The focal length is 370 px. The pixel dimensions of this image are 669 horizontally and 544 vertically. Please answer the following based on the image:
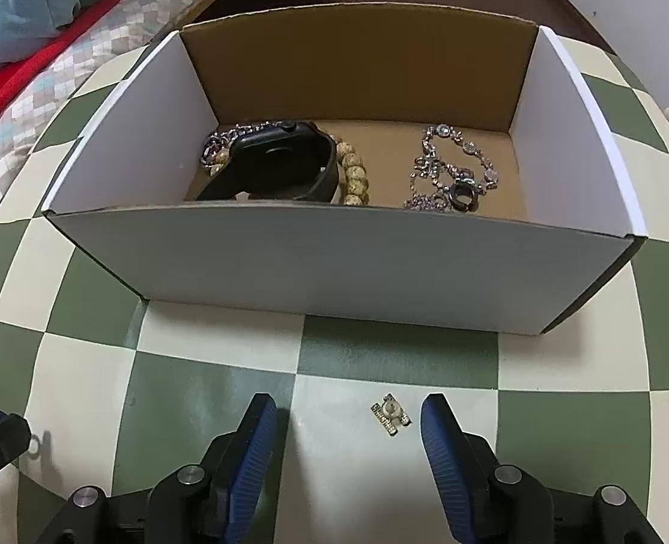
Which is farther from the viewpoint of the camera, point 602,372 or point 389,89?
point 389,89

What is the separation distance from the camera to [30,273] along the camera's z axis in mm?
181

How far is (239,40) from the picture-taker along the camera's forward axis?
155 millimetres

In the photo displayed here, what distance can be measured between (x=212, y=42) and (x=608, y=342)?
232mm

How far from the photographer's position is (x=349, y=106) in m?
0.185

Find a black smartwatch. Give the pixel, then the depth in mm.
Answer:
(272, 165), 158 mm

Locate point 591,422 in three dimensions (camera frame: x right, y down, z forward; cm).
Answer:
(10.0, 5.6, 10.9)

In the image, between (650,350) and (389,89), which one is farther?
(389,89)

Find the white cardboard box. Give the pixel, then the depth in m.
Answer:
(339,267), 0.104 m

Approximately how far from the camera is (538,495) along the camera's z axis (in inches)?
2.26

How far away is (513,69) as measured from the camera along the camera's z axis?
145mm

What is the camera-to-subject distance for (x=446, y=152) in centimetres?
17.5

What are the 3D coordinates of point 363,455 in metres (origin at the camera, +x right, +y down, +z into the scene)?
(0.010, 0.063, 0.117)

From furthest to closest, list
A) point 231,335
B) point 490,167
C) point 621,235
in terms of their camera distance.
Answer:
point 490,167, point 231,335, point 621,235

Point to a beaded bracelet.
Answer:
(355, 177)

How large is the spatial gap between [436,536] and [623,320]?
120 mm

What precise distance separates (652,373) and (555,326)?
61 millimetres

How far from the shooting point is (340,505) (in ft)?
0.360

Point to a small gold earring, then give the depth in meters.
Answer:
[391,413], 0.123 meters

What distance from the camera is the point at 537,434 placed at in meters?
0.112
